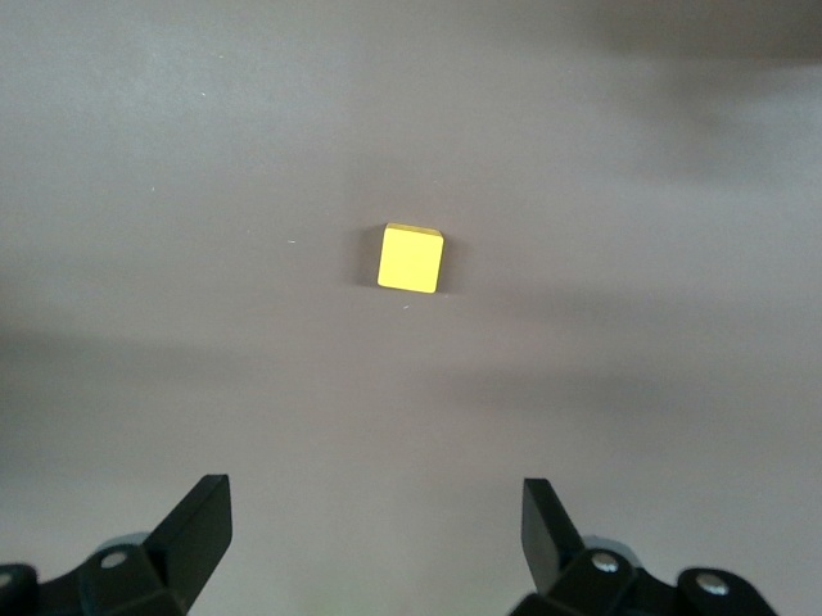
Query: How wide is the yellow block where the fingers would close on it, in centimeters? Tell me briefly.
Result: Around 4.8 cm across.
Query: camera to the yellow block distance pls
Report lengths in centimeters. Tell me briefly.
Result: 41.4 cm.
